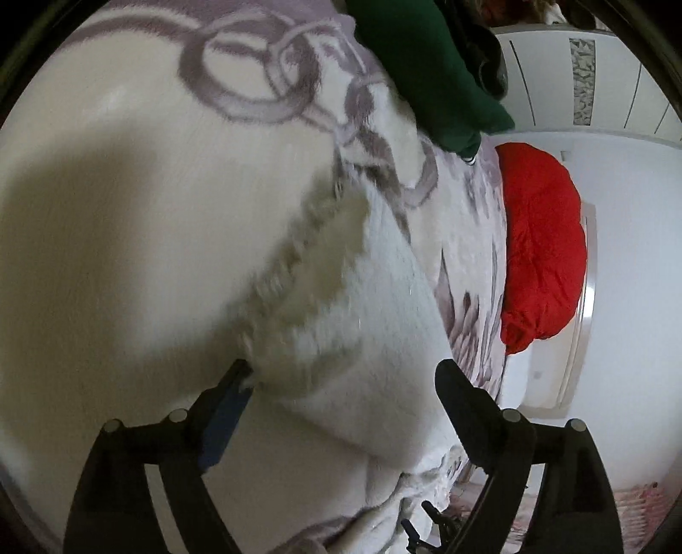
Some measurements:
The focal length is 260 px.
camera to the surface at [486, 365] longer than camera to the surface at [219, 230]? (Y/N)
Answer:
Y
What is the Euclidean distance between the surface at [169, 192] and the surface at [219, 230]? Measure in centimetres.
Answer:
3.5
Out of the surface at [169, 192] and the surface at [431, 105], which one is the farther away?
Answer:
surface at [431, 105]
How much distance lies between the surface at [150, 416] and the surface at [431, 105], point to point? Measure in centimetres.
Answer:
37.7
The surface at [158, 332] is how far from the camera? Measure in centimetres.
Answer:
10.2
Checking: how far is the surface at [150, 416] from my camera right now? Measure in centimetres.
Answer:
9.4
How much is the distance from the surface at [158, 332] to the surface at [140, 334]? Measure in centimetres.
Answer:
1.0
